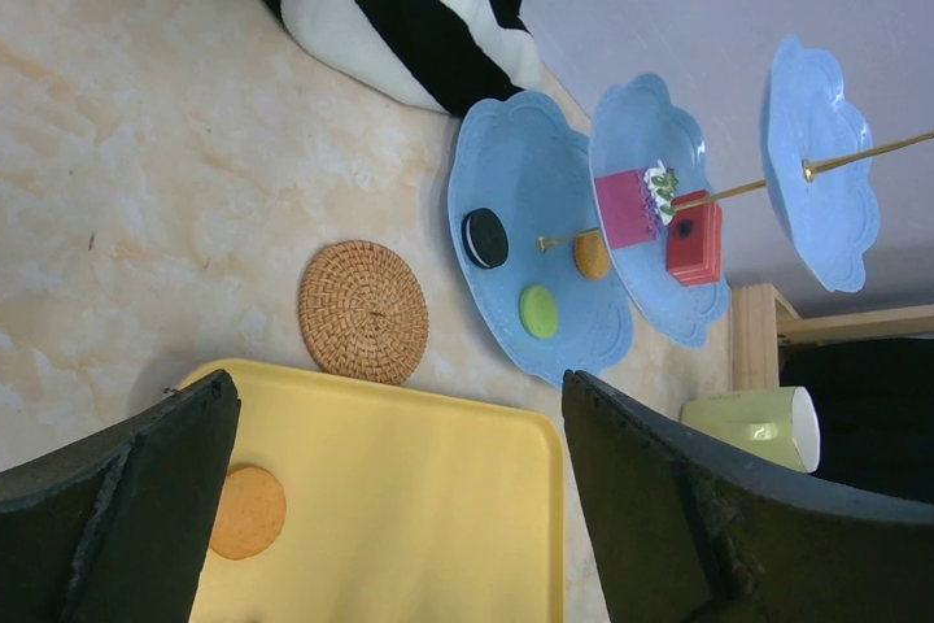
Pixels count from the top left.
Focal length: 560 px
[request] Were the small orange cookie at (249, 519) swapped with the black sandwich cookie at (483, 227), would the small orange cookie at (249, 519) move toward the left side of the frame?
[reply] No.
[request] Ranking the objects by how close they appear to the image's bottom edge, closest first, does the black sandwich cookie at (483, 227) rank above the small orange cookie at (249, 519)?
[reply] No.
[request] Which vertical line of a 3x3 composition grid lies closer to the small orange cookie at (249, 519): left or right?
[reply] Left.
